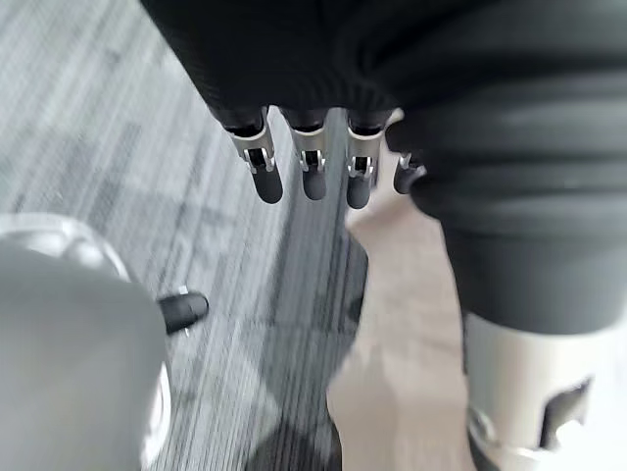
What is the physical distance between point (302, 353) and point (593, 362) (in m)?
0.588

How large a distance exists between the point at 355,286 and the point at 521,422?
1.989 ft

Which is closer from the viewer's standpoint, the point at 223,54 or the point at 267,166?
the point at 223,54

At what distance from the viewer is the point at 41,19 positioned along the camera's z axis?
1.776 feet

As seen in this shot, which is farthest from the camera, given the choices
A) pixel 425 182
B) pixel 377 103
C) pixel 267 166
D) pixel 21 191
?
pixel 21 191

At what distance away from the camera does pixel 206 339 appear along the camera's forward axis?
1.795 ft

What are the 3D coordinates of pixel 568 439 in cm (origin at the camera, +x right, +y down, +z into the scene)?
(5.8, 4.6, 6.9)

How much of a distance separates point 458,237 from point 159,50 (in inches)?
30.20

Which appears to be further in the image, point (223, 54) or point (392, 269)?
point (392, 269)

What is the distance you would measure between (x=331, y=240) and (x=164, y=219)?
1.115ft

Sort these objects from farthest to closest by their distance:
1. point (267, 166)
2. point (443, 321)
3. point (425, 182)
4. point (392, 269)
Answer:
point (392, 269) → point (443, 321) → point (267, 166) → point (425, 182)

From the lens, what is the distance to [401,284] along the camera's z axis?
0.357 metres

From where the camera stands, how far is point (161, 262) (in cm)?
53.9

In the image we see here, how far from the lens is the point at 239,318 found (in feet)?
1.880

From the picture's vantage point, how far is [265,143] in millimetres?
138

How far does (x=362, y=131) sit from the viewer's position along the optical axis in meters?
0.141

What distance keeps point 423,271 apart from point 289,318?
0.347 m

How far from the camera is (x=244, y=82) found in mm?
82

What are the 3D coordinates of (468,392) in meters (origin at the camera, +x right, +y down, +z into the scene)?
(0.040, 0.040, 0.081)

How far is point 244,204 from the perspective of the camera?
61.3cm

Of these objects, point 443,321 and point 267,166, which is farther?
point 443,321

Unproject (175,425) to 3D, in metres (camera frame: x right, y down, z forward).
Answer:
(-0.252, 0.312, 0.513)

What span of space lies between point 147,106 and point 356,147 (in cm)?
59.9
